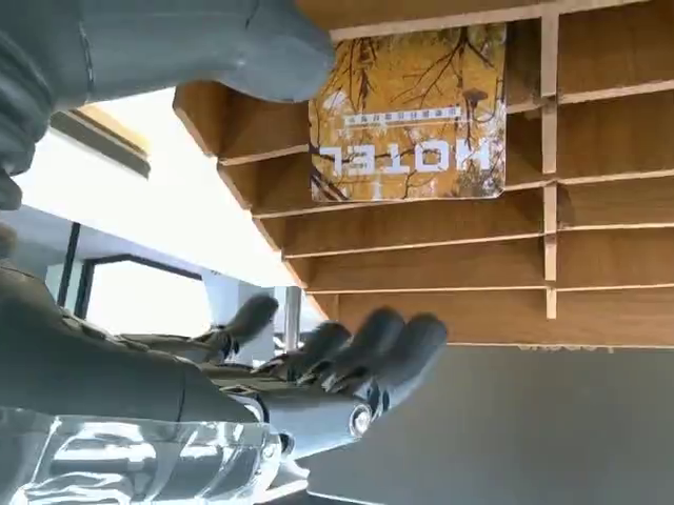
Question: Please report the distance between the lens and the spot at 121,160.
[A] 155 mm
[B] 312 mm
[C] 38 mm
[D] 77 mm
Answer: [B] 312 mm

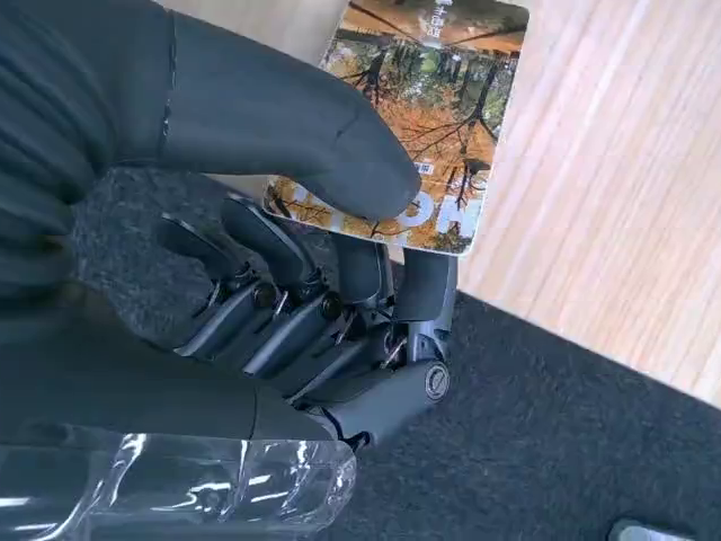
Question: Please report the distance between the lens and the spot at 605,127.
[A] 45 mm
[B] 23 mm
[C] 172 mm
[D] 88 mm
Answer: [C] 172 mm

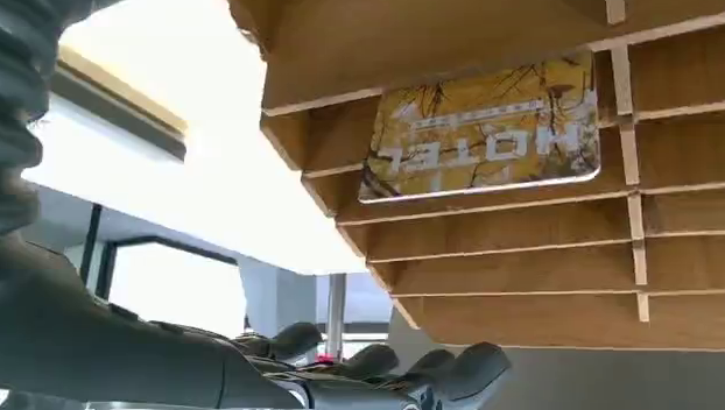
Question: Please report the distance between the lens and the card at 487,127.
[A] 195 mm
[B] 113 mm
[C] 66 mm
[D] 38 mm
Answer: [B] 113 mm

